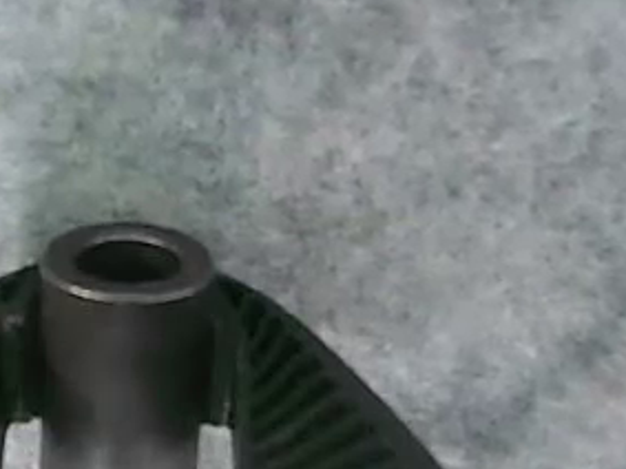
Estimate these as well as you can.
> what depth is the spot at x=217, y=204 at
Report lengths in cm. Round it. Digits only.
12
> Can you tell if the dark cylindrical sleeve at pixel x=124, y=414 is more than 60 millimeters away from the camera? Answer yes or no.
yes
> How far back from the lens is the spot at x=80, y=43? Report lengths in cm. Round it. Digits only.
11
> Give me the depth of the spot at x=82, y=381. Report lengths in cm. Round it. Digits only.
11
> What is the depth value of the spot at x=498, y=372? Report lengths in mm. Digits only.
131
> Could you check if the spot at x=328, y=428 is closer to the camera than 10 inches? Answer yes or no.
yes
